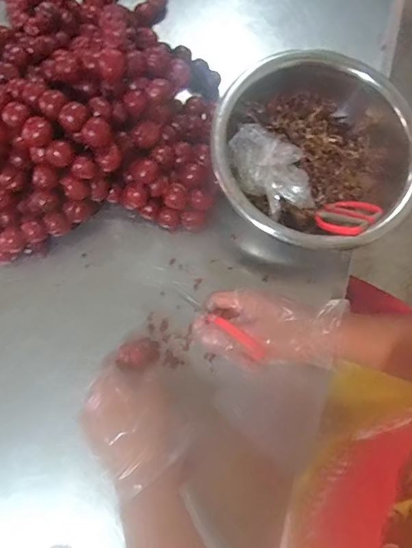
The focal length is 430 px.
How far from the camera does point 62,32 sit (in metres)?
0.652

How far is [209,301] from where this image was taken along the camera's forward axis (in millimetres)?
530

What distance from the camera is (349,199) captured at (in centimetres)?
64.4

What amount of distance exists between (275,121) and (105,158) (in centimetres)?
25.8

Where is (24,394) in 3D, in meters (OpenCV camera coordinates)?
(-0.257, 0.171, 0.612)

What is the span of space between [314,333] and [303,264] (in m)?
0.228

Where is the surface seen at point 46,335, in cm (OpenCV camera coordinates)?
(-23.1, 8.9, 62.7)

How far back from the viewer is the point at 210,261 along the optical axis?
2.143ft

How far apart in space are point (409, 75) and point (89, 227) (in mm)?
1762

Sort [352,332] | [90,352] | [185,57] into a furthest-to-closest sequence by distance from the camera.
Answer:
[185,57], [90,352], [352,332]

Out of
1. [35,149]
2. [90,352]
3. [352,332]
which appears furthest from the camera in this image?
[90,352]

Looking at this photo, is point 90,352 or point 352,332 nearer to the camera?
point 352,332

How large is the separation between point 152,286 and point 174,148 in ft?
0.674

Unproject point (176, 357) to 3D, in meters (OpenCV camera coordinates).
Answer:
(-0.041, 0.118, 0.608)

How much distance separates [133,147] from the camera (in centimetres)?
59.9

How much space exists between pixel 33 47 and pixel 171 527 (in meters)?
0.626

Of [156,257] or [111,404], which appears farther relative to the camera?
[156,257]

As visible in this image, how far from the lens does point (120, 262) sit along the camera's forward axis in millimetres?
636

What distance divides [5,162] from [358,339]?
0.509m

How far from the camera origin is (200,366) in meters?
0.605

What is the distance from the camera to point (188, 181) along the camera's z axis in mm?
630

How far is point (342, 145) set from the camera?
2.215 ft

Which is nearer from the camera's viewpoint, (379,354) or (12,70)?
(379,354)
